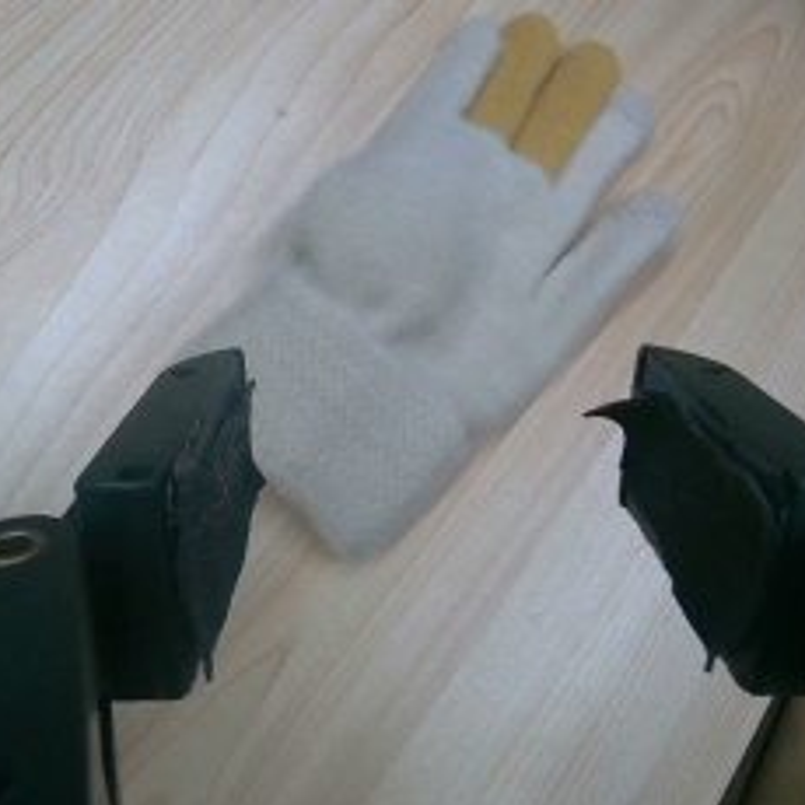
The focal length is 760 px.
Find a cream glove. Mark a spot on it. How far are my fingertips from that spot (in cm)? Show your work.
Where the fingertips would meet: pixel (422, 387), depth ≈ 10.8 cm
Cream glove: pixel (435, 288), depth ≈ 22.4 cm
Ahead = object depth − fingertip depth = 22.4 − 10.8 = 11.6 cm
Right of the fingertips ≈ 0.9 cm
Down from the fingertips ≈ -3.4 cm
Straight-line distance = √(ahead² + right² + down²) = √(11.6² + 0.9² + (-3.4)²) = 12.1 cm
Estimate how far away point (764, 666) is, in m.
0.080
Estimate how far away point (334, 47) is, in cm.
26.7
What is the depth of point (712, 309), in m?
0.260
